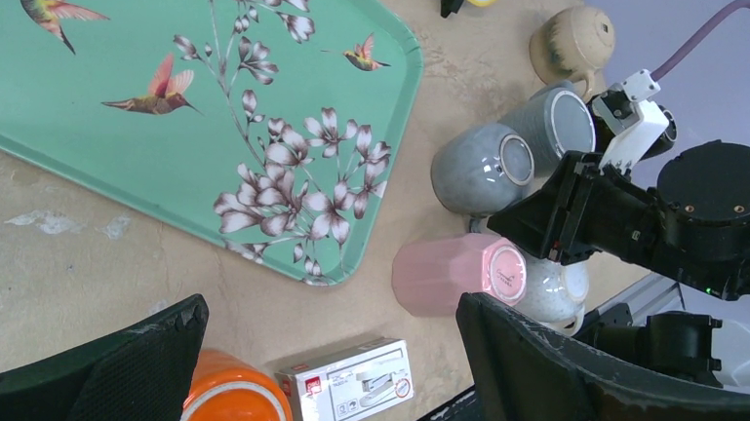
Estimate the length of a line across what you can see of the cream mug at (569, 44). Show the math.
True span ≈ 10.3 cm
Edge pixels: (538, 29), (605, 63)
Span in the image = √((605 − 538)² + (63 − 29)²) = 75 px
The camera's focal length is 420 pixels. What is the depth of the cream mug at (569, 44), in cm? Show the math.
Depth = focal length × true span / span in the image = 420 × 10.3 / 75 = 57.7 cm
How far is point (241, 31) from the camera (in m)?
0.367
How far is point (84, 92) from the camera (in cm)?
29.6
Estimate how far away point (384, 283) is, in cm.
42.1
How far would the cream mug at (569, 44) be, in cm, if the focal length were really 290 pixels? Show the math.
Depth = focal length × true span / span in the image = 290 × 10.3 / 75 = 39.8 cm
